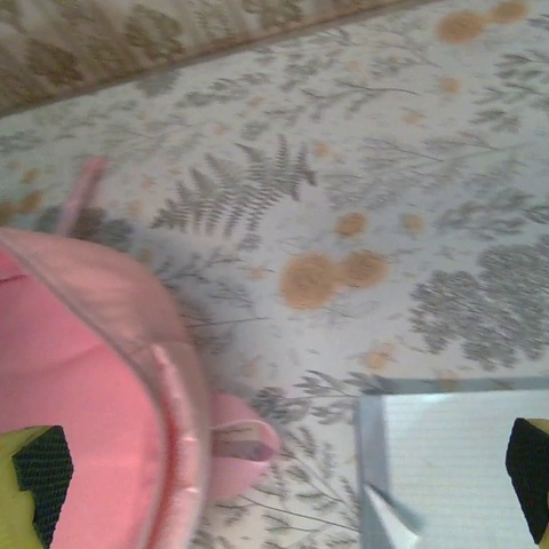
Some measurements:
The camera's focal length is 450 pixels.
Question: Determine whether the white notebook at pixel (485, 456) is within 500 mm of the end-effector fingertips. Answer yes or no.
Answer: Yes.

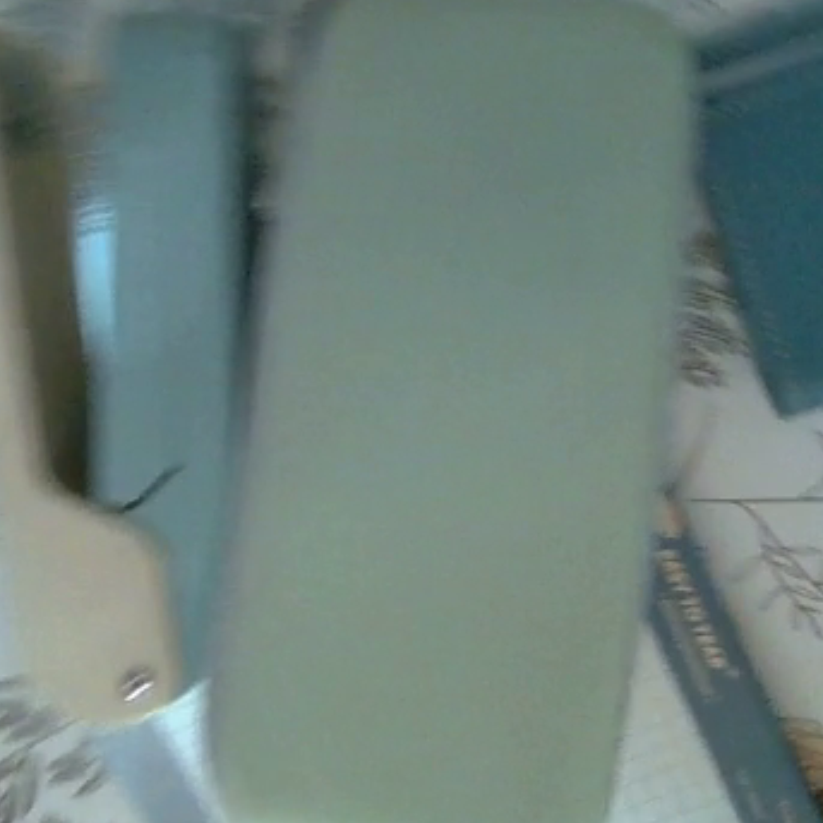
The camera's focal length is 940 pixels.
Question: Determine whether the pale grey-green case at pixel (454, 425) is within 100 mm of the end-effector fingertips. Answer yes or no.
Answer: Yes.

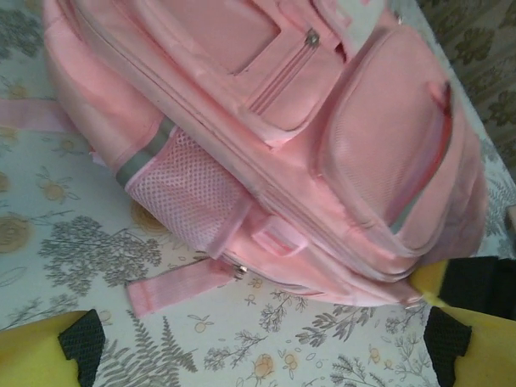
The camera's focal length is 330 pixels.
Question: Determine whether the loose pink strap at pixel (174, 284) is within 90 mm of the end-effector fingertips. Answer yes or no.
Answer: No.

